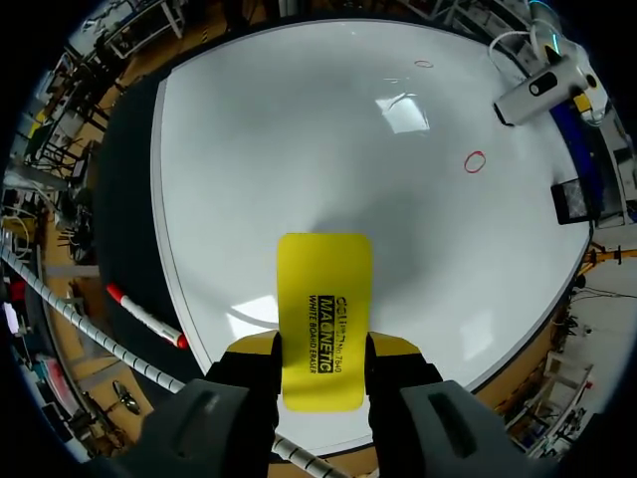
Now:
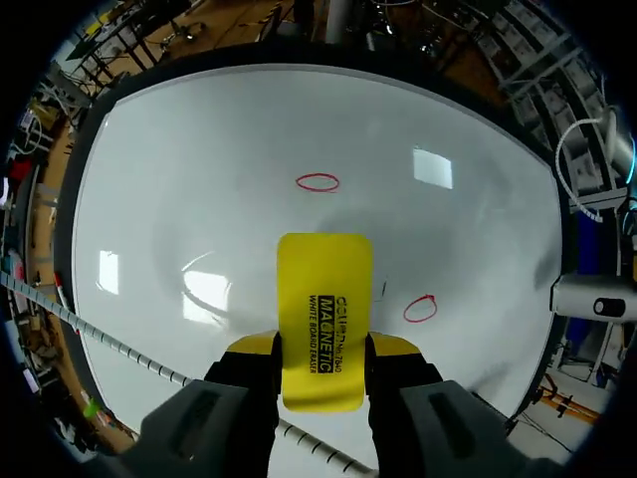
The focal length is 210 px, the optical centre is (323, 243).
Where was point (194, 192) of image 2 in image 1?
[359, 71]
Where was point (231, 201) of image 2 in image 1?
[390, 73]
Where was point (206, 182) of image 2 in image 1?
[364, 66]
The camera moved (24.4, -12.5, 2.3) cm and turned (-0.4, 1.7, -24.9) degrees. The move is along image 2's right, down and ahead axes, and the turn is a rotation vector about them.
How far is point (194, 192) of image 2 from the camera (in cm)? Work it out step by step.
Same point in image 1: (359, 71)
Lens distortion: too large to triangulate
Estimated depth ≈ 16.7 cm
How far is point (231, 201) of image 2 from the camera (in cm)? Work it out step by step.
Same point in image 1: (390, 73)
Lens distortion: too large to triangulate
Estimated depth ≈ 16.9 cm
